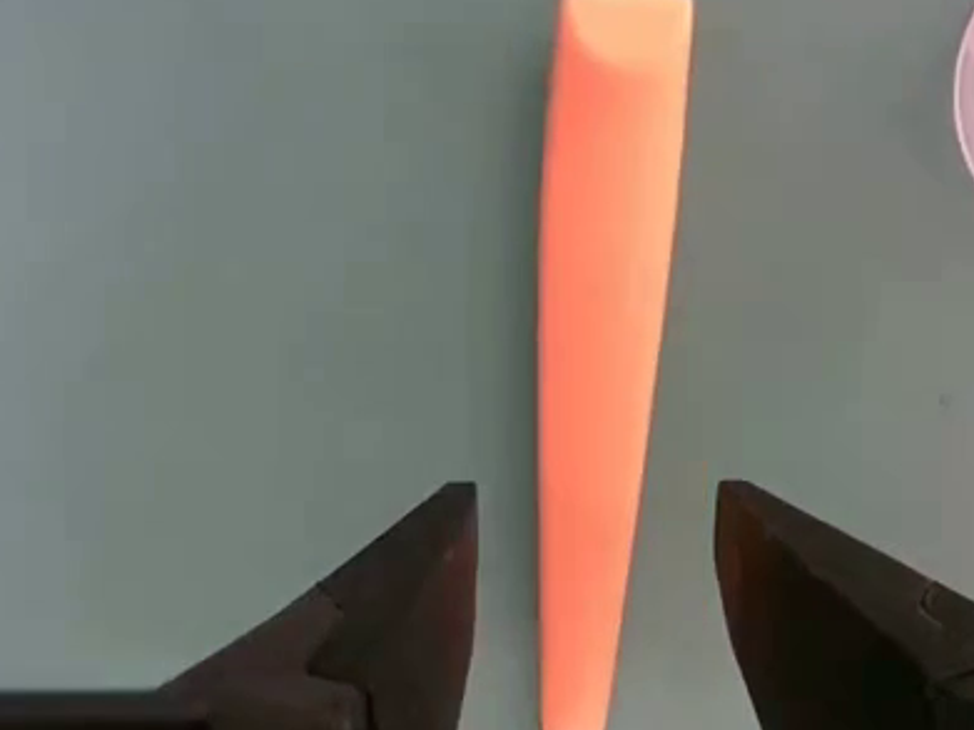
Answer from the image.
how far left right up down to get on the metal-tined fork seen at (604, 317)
1 mm to the left, 22 mm up.

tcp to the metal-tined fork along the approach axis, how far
About 23 mm.

